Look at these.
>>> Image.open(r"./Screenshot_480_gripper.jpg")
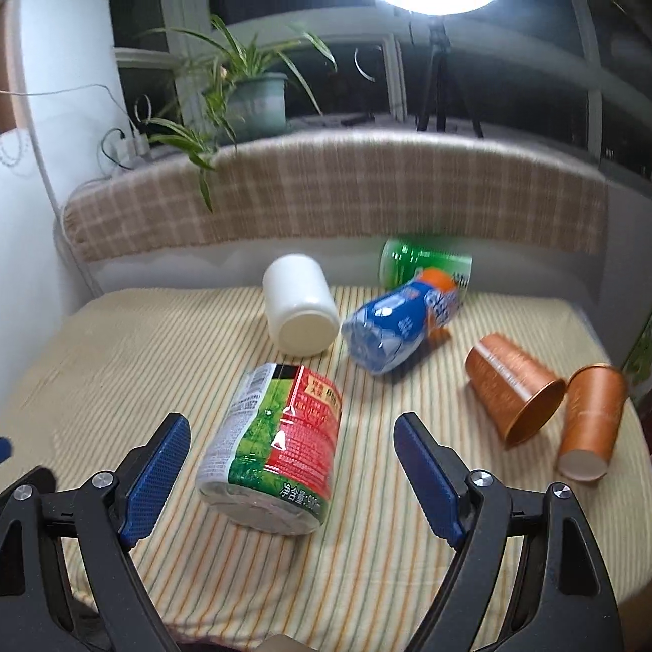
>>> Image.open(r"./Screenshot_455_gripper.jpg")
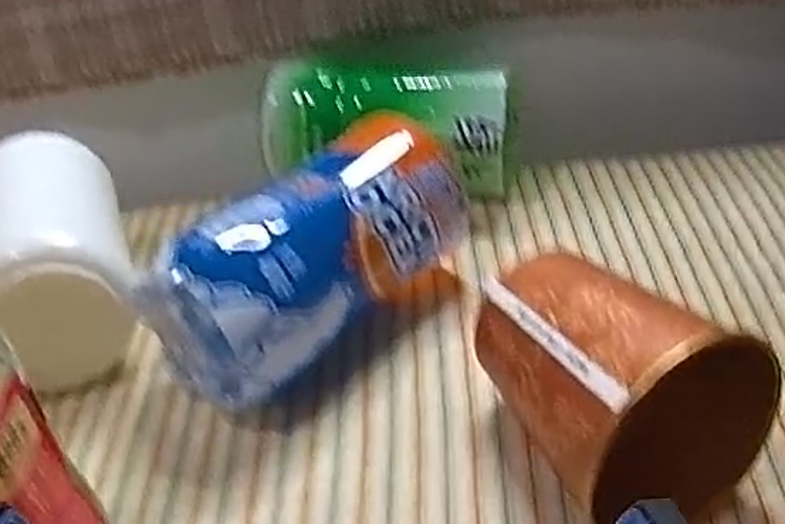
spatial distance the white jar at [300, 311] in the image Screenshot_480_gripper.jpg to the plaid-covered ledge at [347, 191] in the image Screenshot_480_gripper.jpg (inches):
7.3
